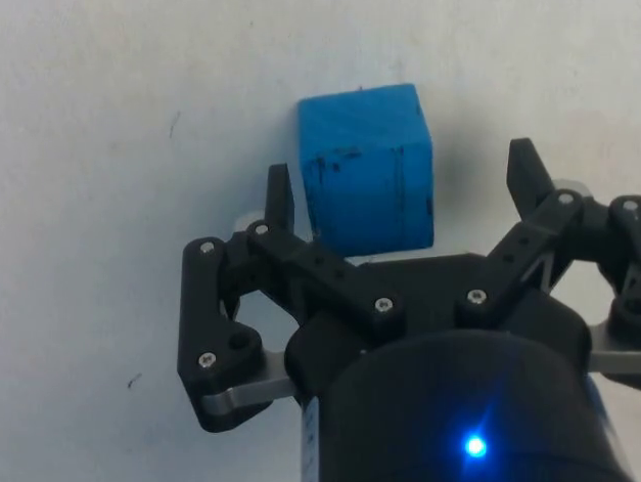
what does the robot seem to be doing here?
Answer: it looks like it's lining up its open gripper to grab something off the surface.
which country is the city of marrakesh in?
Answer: morocco
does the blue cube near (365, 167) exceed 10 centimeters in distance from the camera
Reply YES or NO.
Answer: YES
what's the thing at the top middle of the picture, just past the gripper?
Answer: it's a blue block with a few dark scuff marks on it.
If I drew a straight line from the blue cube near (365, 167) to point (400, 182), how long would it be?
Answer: ~1.5 centimeters
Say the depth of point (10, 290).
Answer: ~32.5 centimeters
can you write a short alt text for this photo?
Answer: a black robot gripper with its fingers open near a blue block on a pale surface.
